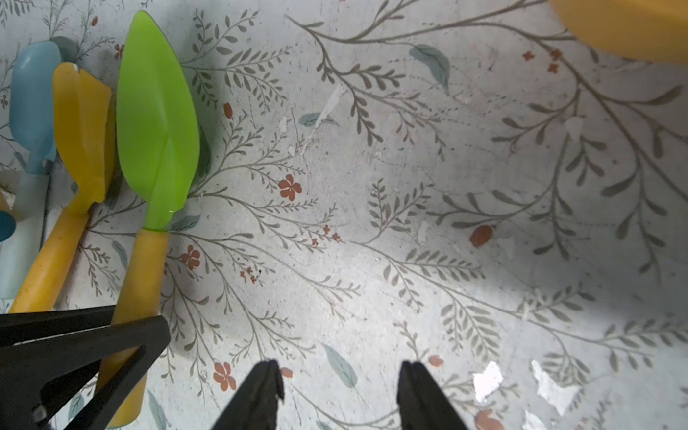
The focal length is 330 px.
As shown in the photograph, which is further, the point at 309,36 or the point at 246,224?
the point at 246,224

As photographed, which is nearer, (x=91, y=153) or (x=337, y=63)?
(x=337, y=63)

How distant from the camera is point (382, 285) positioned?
171mm

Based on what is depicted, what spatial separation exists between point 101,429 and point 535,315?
206 mm

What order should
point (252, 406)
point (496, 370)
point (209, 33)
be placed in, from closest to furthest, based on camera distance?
point (252, 406) → point (496, 370) → point (209, 33)

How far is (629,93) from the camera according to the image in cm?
12.5

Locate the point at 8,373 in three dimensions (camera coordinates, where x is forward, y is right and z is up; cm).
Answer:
(12.9, -12.8, -5.7)

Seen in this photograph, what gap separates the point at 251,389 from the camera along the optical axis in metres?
0.079

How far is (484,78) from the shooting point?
144mm

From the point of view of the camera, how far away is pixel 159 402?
9.61 inches

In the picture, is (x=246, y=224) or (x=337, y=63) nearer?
(x=337, y=63)

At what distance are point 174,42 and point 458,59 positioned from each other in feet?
0.604

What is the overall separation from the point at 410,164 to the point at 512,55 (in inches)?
2.43

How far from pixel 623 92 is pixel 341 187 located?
0.125 meters

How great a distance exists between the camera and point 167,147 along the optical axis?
0.607ft

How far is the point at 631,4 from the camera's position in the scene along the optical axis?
0.073 meters

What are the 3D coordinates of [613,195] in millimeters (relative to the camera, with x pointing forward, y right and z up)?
(131, 106, 7)

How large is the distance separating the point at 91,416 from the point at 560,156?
23.8 centimetres

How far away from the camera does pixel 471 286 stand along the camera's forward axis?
0.155 metres

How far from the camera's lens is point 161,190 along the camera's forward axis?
19.4 cm

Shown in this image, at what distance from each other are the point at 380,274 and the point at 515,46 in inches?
4.56

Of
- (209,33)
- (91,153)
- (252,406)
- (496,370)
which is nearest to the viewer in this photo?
(252,406)

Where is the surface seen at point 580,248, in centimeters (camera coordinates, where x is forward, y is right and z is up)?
(13.7, 9.7, -1.3)
